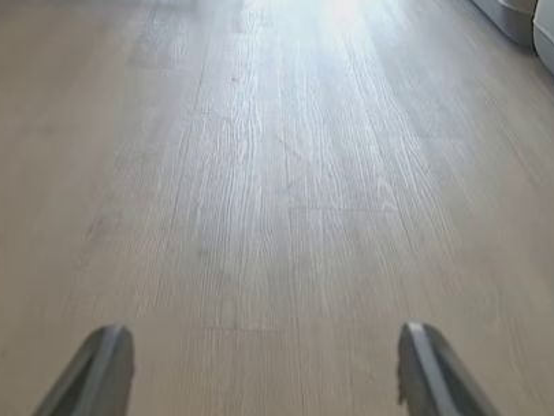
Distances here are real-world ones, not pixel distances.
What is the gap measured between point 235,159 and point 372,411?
637 millimetres

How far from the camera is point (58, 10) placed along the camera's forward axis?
2.021 meters

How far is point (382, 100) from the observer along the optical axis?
1.542 m

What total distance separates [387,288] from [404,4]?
1.589 m

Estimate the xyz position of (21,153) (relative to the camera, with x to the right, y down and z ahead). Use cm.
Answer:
(-46.6, -9.7, 122.8)

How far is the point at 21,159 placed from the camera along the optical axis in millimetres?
1209

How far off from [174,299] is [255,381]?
0.185 meters

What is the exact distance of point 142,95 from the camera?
1.500 m

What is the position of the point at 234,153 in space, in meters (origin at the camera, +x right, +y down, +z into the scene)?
(-0.082, -0.100, 1.272)

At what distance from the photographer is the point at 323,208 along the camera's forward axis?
43.88 inches

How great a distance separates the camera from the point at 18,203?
3.554 feet

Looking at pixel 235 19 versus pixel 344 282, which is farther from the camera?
pixel 235 19

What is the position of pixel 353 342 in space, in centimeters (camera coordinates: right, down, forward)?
(9.5, 17.0, 82.7)

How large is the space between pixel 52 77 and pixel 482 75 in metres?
1.047

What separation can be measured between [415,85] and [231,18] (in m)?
0.679

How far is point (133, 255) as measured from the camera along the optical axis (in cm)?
96.9

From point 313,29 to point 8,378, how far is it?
148.5 cm

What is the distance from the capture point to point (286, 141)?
1325mm

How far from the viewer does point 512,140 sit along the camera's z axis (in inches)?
54.68
